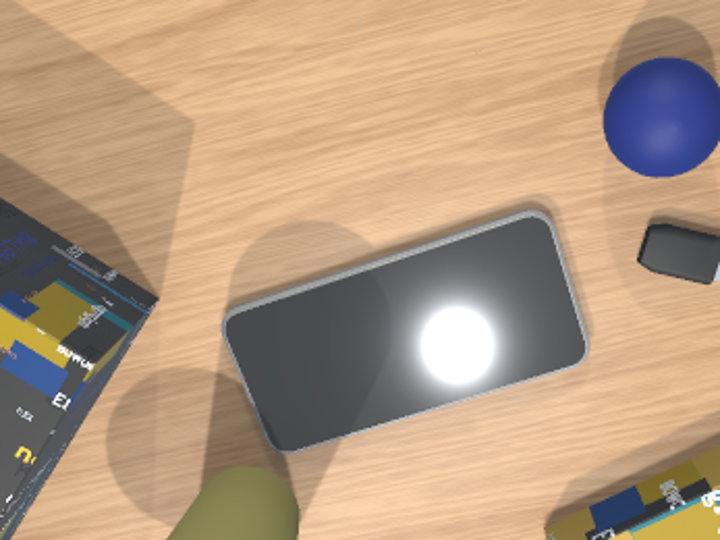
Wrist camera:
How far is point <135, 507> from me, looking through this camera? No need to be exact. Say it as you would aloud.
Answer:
forty-two centimetres
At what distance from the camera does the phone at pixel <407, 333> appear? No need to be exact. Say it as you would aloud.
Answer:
thirty-nine centimetres
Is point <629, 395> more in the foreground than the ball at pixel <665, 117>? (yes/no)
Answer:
no
